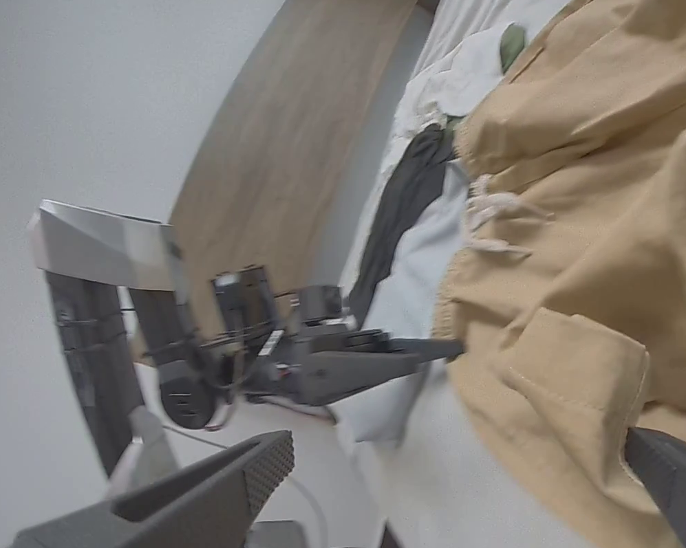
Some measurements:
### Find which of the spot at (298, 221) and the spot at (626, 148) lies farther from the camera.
spot at (298, 221)

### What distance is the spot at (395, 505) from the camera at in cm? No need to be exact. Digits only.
34

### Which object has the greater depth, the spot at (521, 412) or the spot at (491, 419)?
spot at (491, 419)

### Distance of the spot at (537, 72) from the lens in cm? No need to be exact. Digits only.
28

